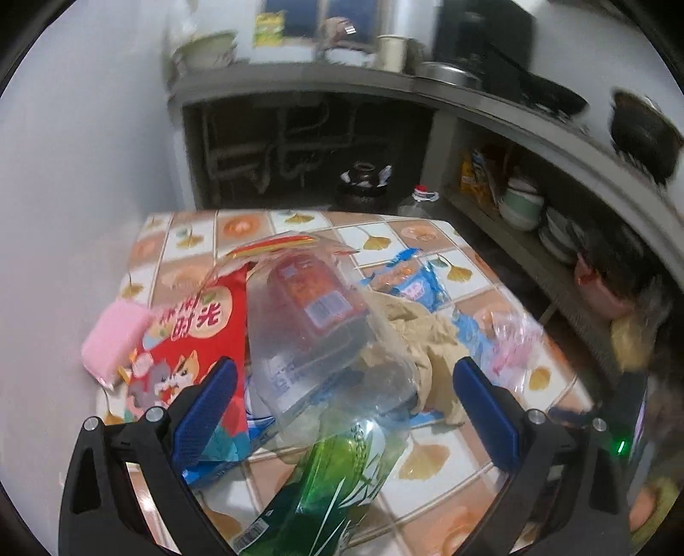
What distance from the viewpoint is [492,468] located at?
184 mm

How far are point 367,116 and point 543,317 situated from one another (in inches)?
46.94

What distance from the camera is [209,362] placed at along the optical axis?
0.542 ft

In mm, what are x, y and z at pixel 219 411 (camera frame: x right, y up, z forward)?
(-49, -49, 88)

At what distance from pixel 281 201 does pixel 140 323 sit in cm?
129.0

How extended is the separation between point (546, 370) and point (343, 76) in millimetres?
1030

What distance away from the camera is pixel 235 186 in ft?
4.331

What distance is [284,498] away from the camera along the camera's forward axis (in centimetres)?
12.4

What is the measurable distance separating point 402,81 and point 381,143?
49.6 cm

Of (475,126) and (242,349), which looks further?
(475,126)

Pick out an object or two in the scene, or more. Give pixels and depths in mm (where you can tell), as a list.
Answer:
- pink sponge (113,342)
- red snack bag (193,338): 185 mm
- clear plastic tub (316,342)

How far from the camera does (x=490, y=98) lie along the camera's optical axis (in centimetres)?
54.3

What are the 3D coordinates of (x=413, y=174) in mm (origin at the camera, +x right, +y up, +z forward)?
(349, 557, 1165)

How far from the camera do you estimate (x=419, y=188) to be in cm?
95.5

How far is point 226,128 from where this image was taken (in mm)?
1075

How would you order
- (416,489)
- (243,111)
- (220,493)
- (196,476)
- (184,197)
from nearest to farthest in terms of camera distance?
(196,476), (220,493), (416,489), (184,197), (243,111)

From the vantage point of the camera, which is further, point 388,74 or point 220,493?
point 388,74

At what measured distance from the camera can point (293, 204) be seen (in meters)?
1.407
